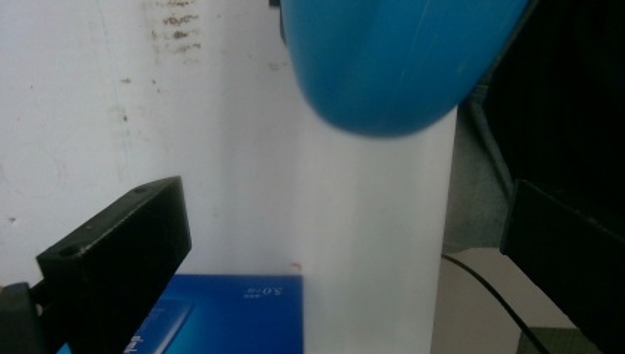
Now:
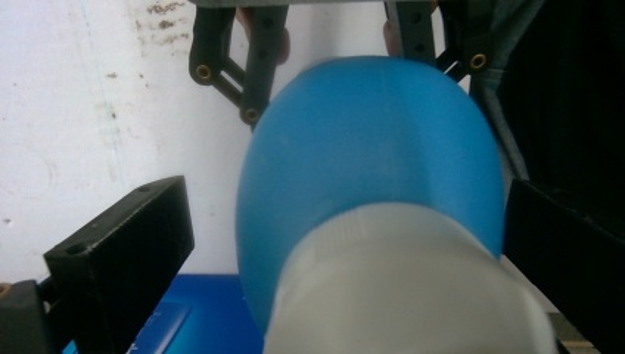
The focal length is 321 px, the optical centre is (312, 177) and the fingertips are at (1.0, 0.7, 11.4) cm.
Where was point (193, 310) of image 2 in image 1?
[196, 308]
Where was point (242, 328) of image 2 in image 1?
[244, 325]
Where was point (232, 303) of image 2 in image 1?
[234, 301]
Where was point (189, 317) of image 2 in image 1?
[191, 315]
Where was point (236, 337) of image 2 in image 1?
[239, 331]
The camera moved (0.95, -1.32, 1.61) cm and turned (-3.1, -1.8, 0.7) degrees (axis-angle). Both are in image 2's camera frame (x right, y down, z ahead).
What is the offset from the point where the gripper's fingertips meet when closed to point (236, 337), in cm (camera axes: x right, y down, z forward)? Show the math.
In image 1: (239, 331)
Lens distortion: small
Without the rotation = (239, 331) rotated by (3.1, 1.8, -0.7) degrees = (253, 310)
Shift in y = 310 - 337 = -27 px
Pixels from centre = 310 - 177 = 133 px
Depth = (focal length * move down - pixels from centre * move ahead) / shift = (321 * (-1.32) - 133 * 1.61) / (-27) = (-423.72 - 214.13) / (-27) = -637.85 / (-27) = 23.6 cm
Right of the camera = (x - centre x) * depth / focal length = (236 - 312) * 23.6 / 321 = -5.6 cm
Down from the camera = (y - centre y) * depth / focal length = (337 - 177) * 23.6 / 321 = 11.8 cm
Offset = (right, down, depth) - fingertips = (-5.6, 11.8, 23.6) - (1.0, 0.7, 11.4) = (-6.6, 11.1, 12.2) cm
Would closing now pinch that exact spot? no
